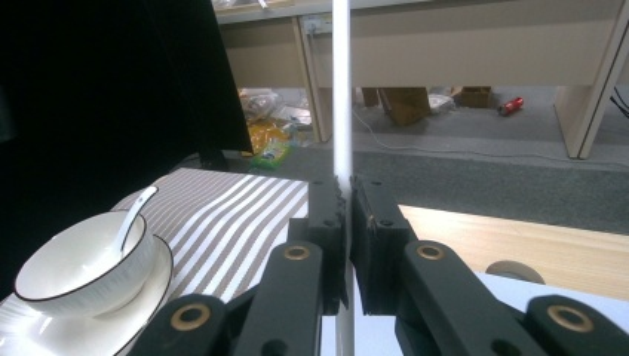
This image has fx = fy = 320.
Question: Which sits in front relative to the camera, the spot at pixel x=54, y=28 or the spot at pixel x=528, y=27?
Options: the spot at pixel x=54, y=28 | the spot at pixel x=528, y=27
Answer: the spot at pixel x=54, y=28

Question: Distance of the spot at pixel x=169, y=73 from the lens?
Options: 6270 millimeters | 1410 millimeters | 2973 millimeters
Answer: 1410 millimeters

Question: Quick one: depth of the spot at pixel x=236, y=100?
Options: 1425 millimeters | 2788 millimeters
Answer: 1425 millimeters

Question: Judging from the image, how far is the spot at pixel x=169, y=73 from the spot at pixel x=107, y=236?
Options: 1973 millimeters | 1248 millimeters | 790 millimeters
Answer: 1248 millimeters

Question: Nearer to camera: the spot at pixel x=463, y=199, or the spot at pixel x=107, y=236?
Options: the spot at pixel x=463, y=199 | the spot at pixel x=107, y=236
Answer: the spot at pixel x=107, y=236

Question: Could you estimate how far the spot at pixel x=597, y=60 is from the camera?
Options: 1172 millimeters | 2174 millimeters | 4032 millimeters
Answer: 1172 millimeters

